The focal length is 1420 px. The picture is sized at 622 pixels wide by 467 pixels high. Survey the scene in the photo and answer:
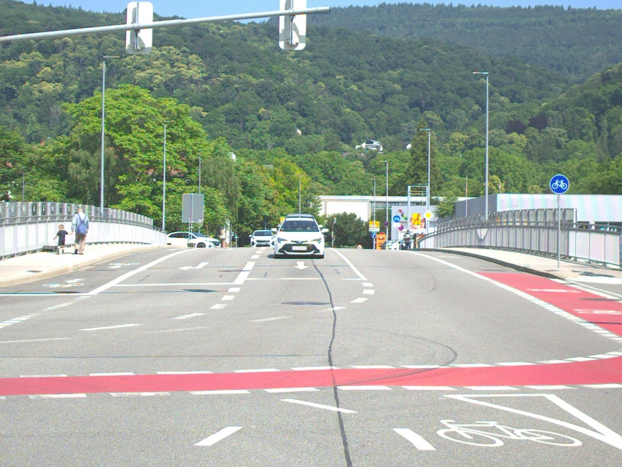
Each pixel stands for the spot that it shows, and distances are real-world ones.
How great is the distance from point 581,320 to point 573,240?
2836cm

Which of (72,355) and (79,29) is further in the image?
(79,29)

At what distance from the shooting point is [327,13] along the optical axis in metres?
28.2

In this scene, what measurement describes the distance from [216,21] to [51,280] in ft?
35.9

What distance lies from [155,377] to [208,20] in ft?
50.1

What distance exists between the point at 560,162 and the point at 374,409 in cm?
3327

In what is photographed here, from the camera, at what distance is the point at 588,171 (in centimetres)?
4391

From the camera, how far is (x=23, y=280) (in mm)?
35755

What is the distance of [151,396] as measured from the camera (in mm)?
12595

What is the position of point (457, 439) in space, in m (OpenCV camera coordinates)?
(1.07, 1.49, 10.33)

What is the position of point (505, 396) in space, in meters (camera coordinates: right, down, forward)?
(1.79, 1.49, 13.07)

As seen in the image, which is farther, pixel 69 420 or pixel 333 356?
pixel 333 356

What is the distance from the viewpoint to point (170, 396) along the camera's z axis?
1267 centimetres

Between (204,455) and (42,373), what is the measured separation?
18.9ft

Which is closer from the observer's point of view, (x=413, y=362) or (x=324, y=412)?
(x=324, y=412)

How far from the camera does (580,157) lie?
144 feet

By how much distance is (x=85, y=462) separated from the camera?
9050mm

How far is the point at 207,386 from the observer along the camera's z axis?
13.5 metres

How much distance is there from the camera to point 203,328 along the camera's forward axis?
68.1 feet

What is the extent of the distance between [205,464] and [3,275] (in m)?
28.2

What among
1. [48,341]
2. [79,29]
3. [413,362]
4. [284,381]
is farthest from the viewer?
[79,29]

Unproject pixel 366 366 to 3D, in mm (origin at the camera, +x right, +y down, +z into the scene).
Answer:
(596, 1422, 15253)

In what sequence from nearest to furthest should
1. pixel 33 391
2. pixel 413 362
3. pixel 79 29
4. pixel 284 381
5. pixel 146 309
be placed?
1. pixel 33 391
2. pixel 284 381
3. pixel 413 362
4. pixel 146 309
5. pixel 79 29
